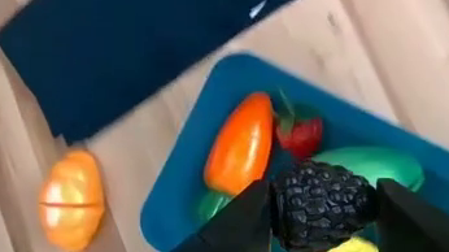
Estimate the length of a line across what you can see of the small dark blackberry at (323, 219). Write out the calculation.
Actual size ~ 2.1 cm
Edges: (323, 164), (323, 251)
Size in the image = 251 - 164 = 87 px
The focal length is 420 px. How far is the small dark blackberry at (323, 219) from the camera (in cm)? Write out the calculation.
Depth = focal length * actual size / size in the image = 420 * 2.1 / 87 = 10.1 cm
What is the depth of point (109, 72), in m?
0.32
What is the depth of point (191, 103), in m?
0.32
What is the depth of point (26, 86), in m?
0.32
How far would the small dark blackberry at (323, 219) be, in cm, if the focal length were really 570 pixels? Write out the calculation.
Depth = focal length * actual size / size in the image = 570 * 2.1 / 87 = 13.8 cm
